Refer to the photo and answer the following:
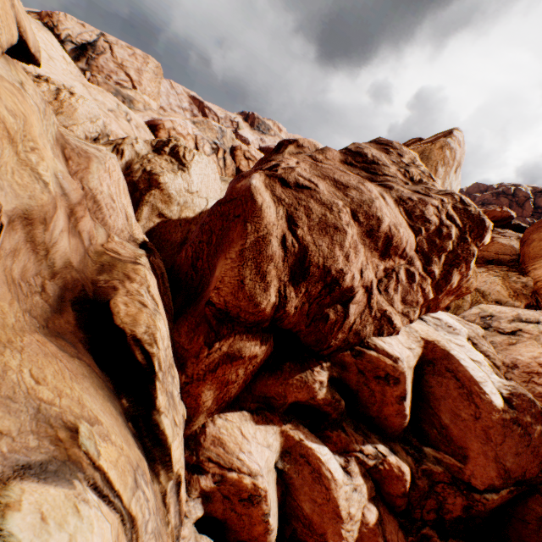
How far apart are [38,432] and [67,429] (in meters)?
0.42

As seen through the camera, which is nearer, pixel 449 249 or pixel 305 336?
pixel 305 336

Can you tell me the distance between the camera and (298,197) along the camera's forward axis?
11789mm

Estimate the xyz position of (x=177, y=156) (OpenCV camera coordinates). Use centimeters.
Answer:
(-724, -887, 2095)

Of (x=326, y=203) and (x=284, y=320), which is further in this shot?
(x=326, y=203)

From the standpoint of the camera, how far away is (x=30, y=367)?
15.9 ft

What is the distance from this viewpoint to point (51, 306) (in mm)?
6938

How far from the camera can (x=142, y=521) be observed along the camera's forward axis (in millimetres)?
4848

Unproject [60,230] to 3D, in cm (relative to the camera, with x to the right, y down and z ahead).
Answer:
(-585, -112, 754)

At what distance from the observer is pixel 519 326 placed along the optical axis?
60.4 ft

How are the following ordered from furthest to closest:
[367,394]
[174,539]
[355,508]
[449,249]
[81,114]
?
[81,114]
[449,249]
[367,394]
[355,508]
[174,539]

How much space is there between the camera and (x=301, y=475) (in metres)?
9.38

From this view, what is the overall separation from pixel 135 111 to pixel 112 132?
796 inches

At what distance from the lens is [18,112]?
6844mm

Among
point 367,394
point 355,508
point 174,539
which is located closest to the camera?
point 174,539

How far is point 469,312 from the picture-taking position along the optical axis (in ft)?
65.1

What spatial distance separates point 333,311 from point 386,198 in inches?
268

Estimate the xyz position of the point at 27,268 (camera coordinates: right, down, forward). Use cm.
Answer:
(-596, -5, 664)

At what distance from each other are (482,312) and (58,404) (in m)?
24.2

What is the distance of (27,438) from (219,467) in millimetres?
6302

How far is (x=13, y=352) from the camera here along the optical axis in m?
4.80

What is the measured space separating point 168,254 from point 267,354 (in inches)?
502

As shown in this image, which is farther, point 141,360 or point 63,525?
point 141,360
